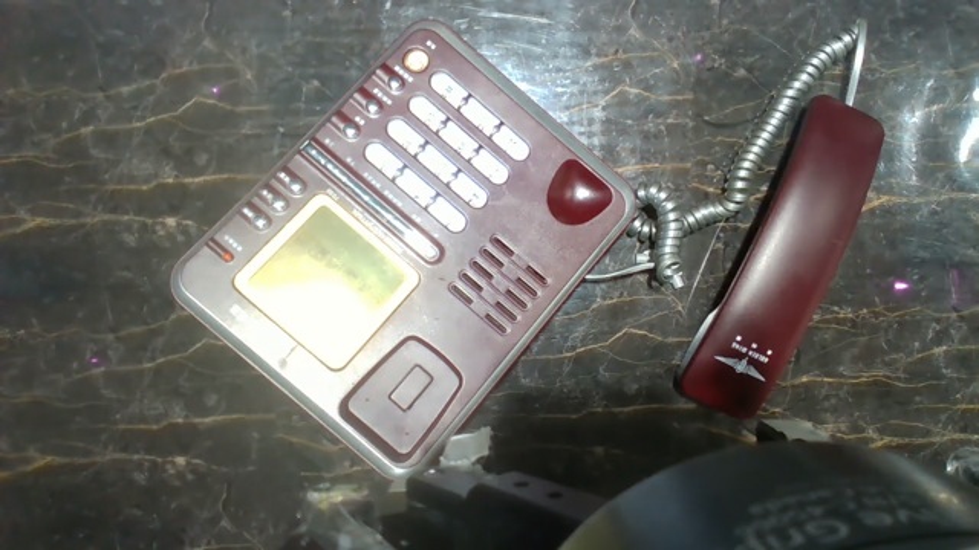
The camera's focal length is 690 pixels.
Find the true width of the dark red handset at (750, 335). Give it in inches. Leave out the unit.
1.9

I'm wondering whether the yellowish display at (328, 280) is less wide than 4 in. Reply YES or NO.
YES.

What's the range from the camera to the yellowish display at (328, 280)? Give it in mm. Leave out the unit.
367

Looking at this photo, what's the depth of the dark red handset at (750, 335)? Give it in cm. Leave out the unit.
38.9

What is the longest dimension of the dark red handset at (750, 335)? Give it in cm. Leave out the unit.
19.0

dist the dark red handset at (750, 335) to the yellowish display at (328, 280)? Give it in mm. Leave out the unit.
234

